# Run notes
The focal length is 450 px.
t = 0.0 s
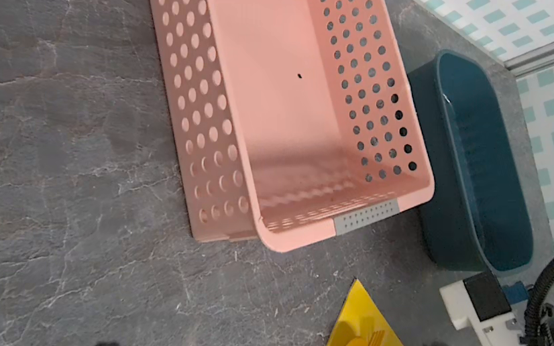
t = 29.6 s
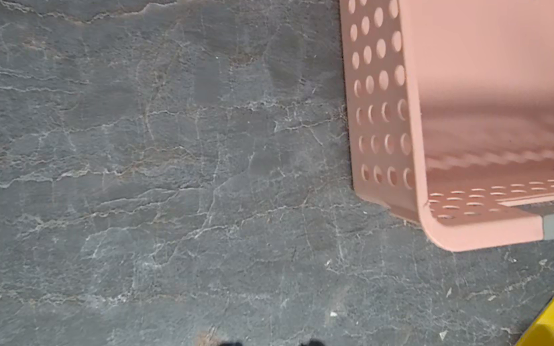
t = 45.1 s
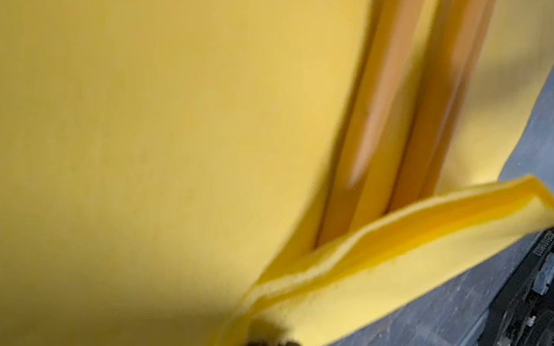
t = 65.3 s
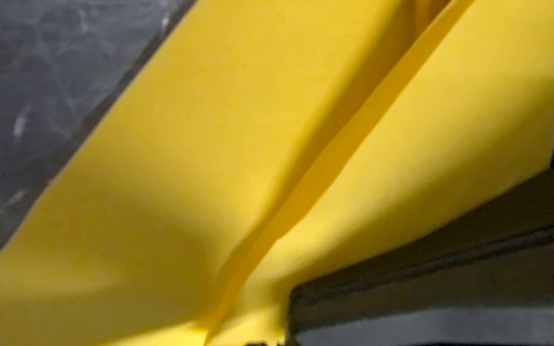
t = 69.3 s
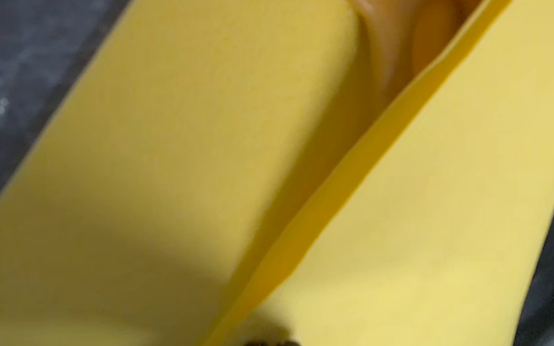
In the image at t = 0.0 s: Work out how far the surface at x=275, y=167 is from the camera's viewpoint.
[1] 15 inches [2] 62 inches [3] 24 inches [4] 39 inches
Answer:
1
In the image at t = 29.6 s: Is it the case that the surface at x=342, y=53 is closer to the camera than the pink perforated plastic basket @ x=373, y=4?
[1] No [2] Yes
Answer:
1
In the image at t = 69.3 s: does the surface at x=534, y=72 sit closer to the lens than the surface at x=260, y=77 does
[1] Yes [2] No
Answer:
2
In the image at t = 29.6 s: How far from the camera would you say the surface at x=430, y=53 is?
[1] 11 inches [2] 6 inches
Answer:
1
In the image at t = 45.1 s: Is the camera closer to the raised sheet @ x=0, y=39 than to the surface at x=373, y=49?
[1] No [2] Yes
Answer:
2
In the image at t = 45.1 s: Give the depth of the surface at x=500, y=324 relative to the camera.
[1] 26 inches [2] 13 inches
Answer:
2
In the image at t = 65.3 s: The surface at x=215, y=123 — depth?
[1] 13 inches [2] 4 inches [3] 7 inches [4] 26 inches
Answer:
2
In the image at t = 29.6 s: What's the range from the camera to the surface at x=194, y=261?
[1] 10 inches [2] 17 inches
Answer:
1
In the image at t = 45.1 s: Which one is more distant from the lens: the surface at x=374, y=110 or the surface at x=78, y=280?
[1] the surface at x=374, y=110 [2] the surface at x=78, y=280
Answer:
1
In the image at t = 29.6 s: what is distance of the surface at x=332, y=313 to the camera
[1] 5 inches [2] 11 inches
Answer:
2
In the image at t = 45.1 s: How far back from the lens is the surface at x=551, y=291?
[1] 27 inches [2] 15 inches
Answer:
2
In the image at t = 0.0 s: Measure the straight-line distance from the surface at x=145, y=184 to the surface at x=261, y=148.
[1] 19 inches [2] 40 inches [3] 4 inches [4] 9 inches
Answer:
3
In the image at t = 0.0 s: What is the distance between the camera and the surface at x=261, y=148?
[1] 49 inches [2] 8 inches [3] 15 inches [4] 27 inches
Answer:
3
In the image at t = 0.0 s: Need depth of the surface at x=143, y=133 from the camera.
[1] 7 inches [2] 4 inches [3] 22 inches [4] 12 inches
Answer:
4
